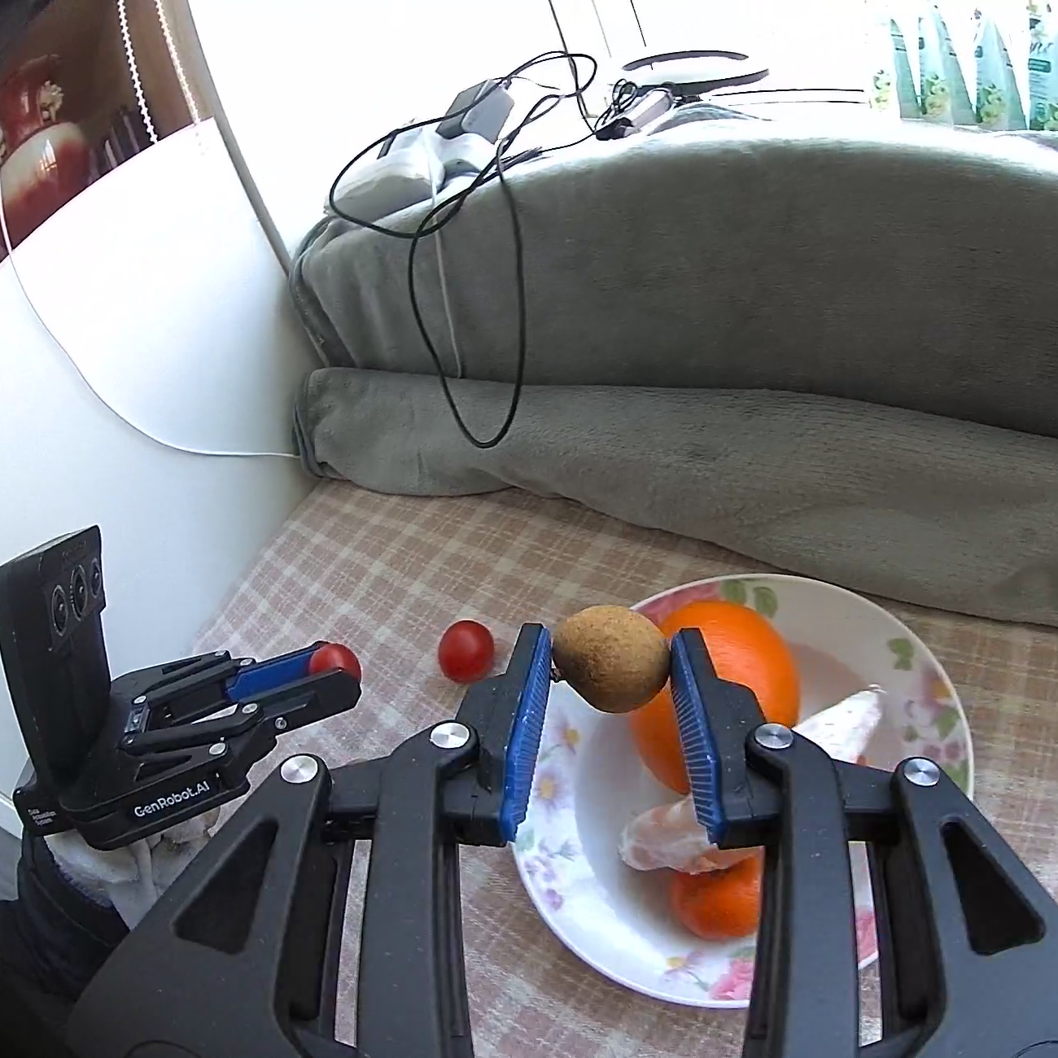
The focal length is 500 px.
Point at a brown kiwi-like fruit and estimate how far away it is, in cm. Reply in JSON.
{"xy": [612, 668], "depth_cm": 11.3}
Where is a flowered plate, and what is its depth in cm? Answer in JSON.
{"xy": [940, 676], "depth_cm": 15.8}
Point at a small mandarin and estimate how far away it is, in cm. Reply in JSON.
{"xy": [718, 900], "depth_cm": 12.5}
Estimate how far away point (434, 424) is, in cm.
35.3
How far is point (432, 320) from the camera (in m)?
0.327
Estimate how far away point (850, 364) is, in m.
0.209
